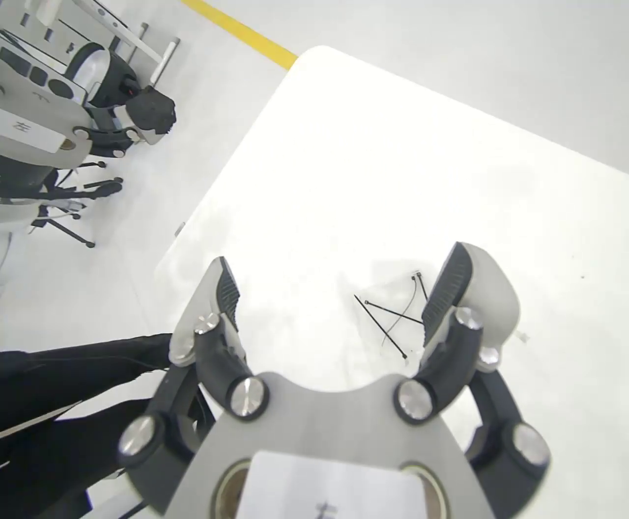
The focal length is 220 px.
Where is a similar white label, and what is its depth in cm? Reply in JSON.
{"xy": [285, 485], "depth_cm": 4.3}
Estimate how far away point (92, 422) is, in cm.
61.6
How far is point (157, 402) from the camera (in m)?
0.069
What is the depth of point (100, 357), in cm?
66.0
